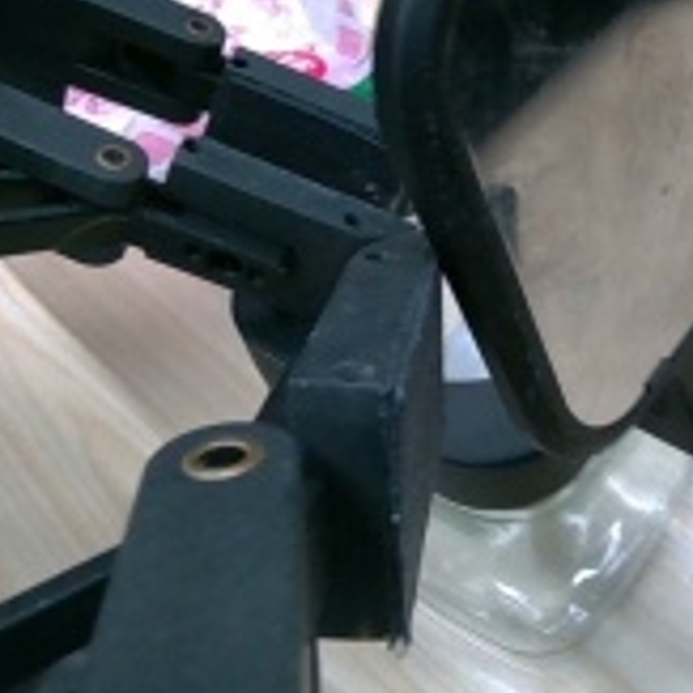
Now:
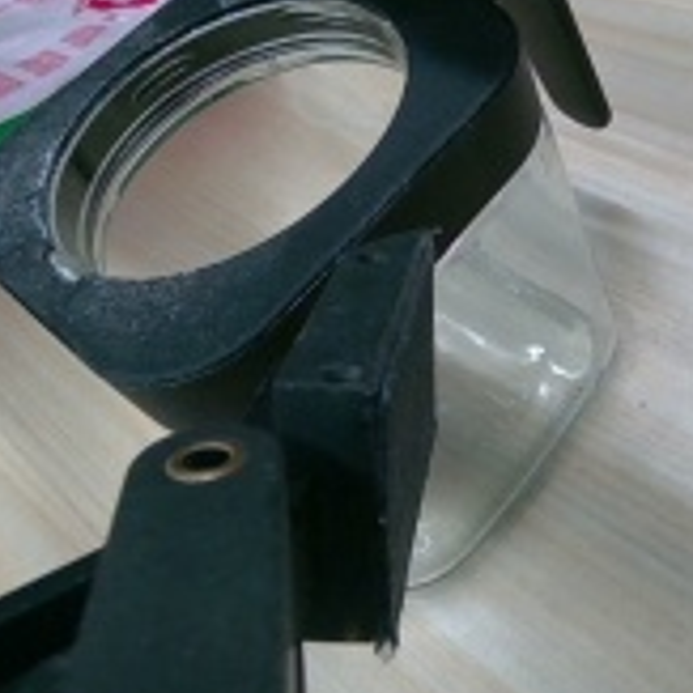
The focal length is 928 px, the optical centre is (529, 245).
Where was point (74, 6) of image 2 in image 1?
hidden
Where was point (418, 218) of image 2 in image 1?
moved
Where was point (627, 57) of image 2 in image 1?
out of view
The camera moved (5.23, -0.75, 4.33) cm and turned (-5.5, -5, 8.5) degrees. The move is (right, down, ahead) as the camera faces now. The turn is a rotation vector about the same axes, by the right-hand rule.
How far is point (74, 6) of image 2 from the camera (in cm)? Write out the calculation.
Match in image 1: hidden, so can't triangulate
Depth ≈ 25.2 cm
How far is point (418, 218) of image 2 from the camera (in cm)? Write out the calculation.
Match in image 1: it moved, so can't triangulate
Depth ≈ 12.0 cm
